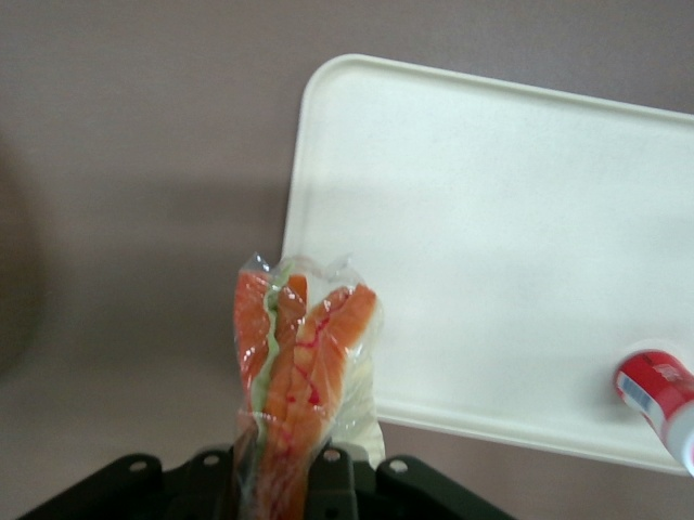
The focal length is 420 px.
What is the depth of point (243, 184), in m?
0.309
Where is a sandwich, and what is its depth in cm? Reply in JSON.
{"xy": [298, 362], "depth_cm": 14.2}
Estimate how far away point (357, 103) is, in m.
0.291
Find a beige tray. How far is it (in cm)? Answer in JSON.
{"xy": [488, 217], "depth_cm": 30.6}
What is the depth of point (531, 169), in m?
0.297
